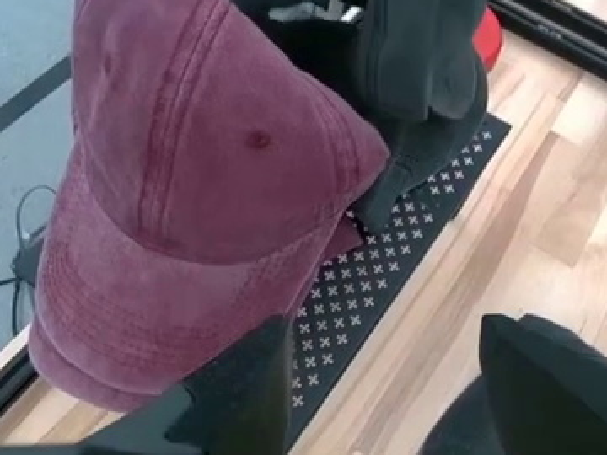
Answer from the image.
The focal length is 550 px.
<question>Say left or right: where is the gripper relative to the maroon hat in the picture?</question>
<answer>Right.</answer>
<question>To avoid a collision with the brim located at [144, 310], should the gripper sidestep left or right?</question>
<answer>Right.</answer>
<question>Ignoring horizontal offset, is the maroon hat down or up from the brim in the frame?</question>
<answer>Up.</answer>
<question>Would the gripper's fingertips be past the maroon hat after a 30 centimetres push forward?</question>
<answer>Yes.</answer>
